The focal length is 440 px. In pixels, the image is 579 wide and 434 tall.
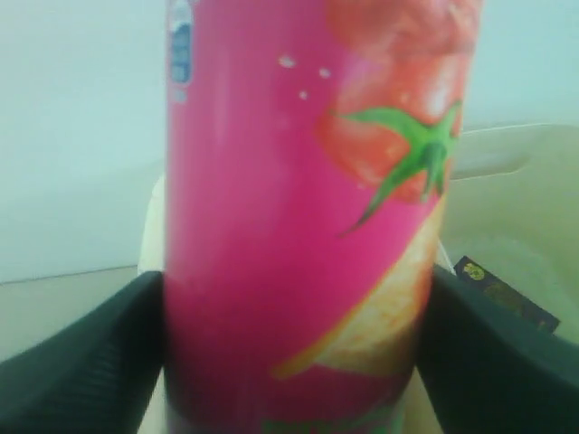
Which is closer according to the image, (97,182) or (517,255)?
(97,182)

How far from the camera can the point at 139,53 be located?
0.837 ft

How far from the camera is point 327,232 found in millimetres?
82

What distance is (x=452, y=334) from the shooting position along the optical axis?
0.099 meters

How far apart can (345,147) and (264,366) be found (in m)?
0.047

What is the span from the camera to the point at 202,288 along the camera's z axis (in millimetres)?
91

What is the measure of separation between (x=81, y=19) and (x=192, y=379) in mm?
207

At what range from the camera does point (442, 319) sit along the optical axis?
0.337 feet

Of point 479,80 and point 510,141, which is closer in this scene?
point 479,80

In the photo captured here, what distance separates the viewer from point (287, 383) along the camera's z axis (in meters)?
0.091

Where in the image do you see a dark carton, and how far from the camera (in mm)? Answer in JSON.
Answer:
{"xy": [502, 293], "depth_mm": 389}

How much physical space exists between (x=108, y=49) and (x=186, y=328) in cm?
20.4

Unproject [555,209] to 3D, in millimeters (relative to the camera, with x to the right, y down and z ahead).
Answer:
(230, 11, 385)

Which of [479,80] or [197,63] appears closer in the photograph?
[197,63]

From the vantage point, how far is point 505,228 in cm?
43.4

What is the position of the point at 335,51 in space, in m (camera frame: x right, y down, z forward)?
(0.008, -0.024, 0.072)

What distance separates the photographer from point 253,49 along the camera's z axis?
73 millimetres

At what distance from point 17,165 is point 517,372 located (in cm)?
32.4
